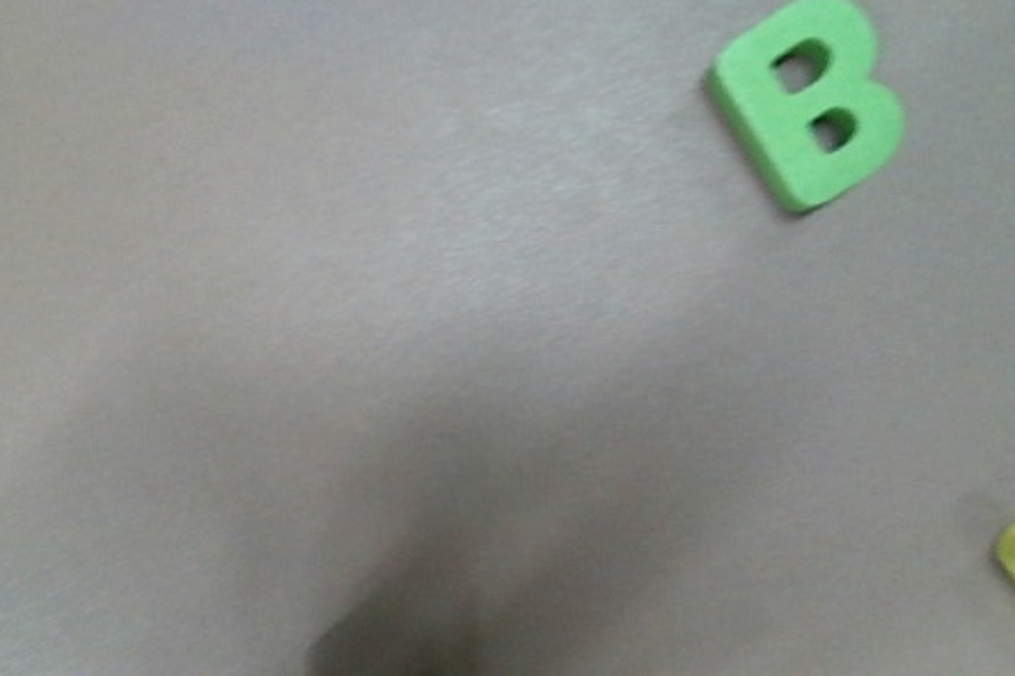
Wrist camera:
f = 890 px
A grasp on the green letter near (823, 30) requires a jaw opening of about 2.4 centimeters.
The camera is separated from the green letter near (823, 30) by 14.4 centimeters.
